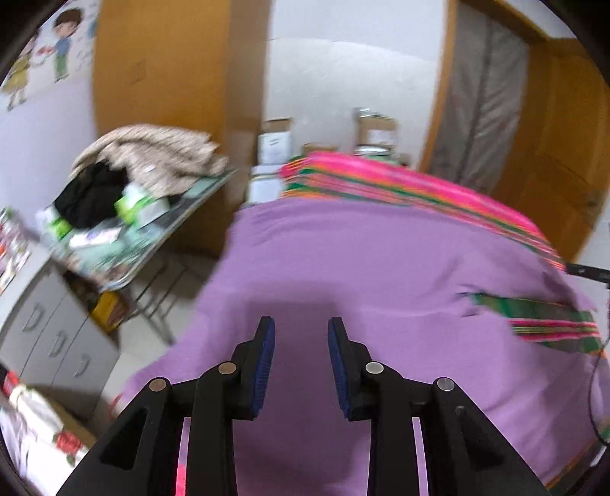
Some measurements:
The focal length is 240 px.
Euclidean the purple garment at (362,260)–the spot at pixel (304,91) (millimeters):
1269
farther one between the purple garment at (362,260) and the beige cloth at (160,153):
beige cloth
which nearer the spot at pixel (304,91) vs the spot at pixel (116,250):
spot at pixel (116,250)
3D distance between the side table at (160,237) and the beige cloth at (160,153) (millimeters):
293
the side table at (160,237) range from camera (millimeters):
460
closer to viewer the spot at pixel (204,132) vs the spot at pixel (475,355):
spot at pixel (475,355)
